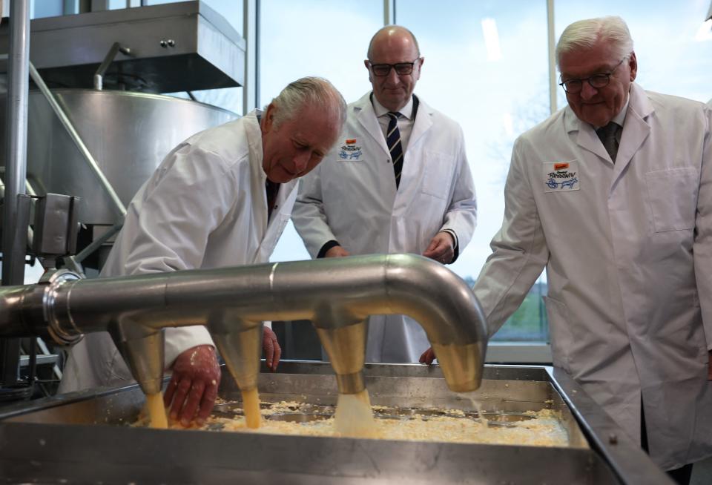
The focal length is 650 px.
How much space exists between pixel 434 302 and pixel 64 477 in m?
0.45

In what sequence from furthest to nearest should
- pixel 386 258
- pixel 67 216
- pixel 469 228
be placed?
pixel 469 228 > pixel 67 216 > pixel 386 258

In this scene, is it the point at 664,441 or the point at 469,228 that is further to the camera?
the point at 469,228

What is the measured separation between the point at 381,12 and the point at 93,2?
7.26 ft

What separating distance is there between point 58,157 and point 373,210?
5.10ft

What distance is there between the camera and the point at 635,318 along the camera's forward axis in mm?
1448

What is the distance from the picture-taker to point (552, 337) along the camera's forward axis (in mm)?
1589

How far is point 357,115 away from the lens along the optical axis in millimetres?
2357

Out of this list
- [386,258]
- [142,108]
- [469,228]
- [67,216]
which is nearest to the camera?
[386,258]

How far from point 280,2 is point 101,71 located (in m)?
2.35

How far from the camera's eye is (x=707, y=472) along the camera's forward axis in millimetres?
2768

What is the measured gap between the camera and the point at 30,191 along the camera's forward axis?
2764 millimetres

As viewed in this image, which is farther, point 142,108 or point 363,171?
point 142,108

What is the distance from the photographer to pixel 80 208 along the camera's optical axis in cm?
284

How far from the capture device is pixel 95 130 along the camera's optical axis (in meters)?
2.94

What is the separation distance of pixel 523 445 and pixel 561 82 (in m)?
1.12

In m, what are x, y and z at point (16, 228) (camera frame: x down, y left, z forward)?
(-0.03, 0.71, 1.36)

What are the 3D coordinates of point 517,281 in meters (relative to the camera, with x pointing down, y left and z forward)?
(0.10, -0.41, 1.65)

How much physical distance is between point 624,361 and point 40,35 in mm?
2888

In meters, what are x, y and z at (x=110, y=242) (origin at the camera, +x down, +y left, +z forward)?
(0.00, 1.05, 2.79)

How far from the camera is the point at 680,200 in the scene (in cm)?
144

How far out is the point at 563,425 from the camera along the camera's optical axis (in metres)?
0.98

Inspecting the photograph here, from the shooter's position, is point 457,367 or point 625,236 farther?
point 625,236
